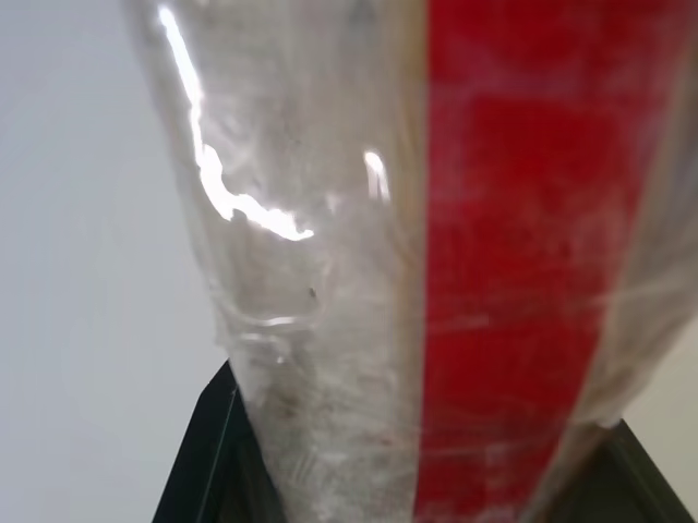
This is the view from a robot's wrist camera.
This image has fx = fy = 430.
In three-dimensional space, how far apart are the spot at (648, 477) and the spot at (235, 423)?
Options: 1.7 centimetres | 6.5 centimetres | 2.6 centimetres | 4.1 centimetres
6.5 centimetres

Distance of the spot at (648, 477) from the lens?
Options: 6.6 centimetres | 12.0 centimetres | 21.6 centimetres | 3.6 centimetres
6.6 centimetres

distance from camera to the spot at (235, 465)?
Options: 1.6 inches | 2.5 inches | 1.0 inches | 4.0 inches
2.5 inches

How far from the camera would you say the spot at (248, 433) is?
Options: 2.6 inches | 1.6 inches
2.6 inches

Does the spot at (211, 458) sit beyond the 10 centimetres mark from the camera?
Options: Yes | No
No

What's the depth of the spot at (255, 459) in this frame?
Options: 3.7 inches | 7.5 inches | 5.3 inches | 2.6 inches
2.6 inches

